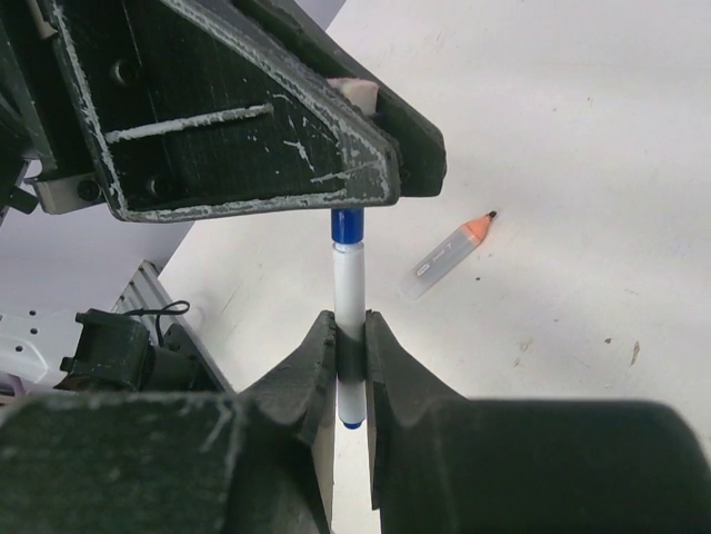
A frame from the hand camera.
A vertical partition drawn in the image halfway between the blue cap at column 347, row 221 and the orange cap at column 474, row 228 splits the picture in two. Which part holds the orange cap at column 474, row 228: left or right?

Right.

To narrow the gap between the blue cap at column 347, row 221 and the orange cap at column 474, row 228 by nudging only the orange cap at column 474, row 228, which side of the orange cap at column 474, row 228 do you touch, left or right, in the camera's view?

Right.

